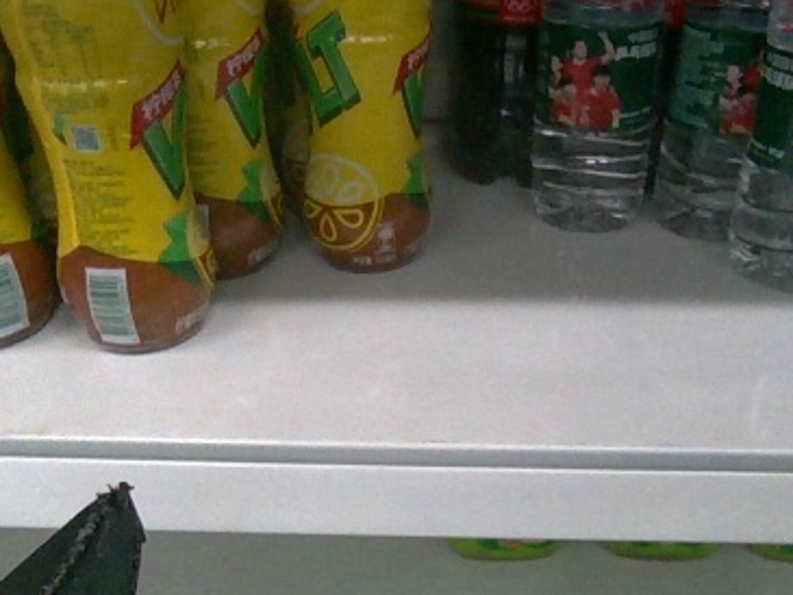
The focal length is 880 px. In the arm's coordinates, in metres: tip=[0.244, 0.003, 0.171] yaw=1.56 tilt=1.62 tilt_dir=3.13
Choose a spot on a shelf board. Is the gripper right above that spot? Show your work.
Shelf board: pixel (537, 381)
Spot straight below the gripper: below the picture
Offset right in the picture: about 0.044 m
Offset up in the picture: about 0.241 m
Picture right, in the arm's axes = (cos(yaw), sin(yaw)) = (cos(1.56), sin(1.56)) = (0.011, 1.000)
Picture up, in the arm's axes = (-sin(yaw), cos(yaw)) = (-1.000, 0.011)
Move = offset right * picture right + offset up * picture up = 0.044 * (0.011, 1.000) + 0.241 * (-1.000, 0.011) = (-0.241, 0.047) m
New position = tip + move = (0.244, 0.003) + (-0.241, 0.047) = (0.003, 0.050) m
Distance to move = sqrt((-0.241)^2 + 0.047^2) = 0.246 m
Lined up (within 0.02 m)? 0.246 >= 0.02, so no
